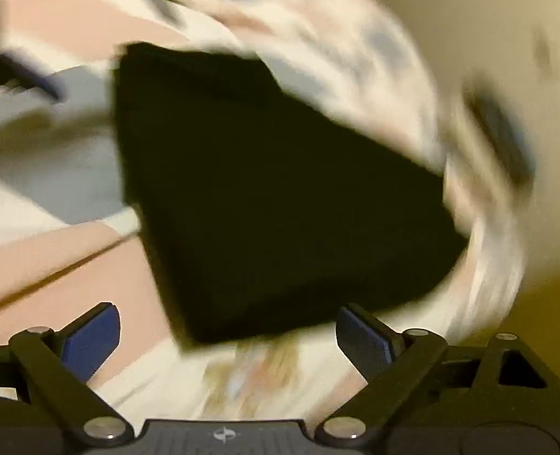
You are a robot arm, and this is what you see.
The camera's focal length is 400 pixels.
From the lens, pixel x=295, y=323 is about 10.2 inches away.
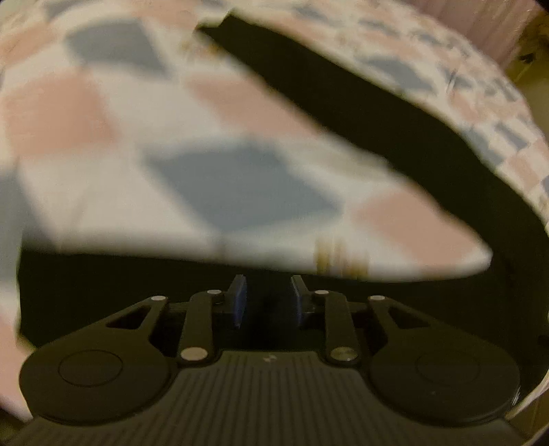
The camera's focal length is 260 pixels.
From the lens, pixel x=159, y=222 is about 8.3 inches away.
